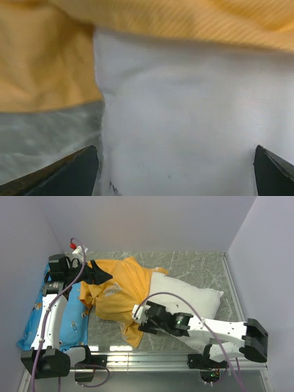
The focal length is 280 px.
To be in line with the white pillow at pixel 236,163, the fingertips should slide 4 cm to the right.
